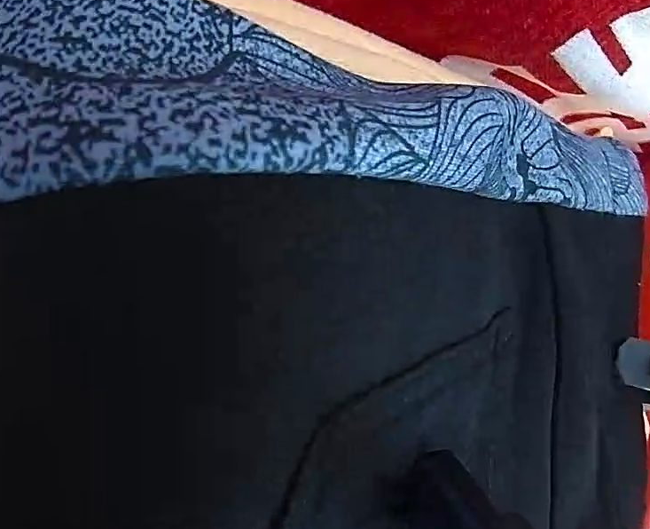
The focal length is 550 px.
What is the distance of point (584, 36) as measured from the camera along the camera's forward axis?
0.741ft

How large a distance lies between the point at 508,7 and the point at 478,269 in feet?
0.434

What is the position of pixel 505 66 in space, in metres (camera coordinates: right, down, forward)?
(0.097, -0.100, 0.260)

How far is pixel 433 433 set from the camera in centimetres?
11.1

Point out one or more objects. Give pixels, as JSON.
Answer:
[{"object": "pants", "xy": [224, 444]}]

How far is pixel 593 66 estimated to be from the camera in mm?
255

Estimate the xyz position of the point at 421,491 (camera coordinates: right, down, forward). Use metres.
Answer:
(0.022, 0.045, 0.104)

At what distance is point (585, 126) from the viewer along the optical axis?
15.36 inches

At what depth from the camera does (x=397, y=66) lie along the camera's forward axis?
0.223 metres

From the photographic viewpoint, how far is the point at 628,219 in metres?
0.215

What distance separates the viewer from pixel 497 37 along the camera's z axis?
225 millimetres

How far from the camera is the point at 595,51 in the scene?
9.45 inches
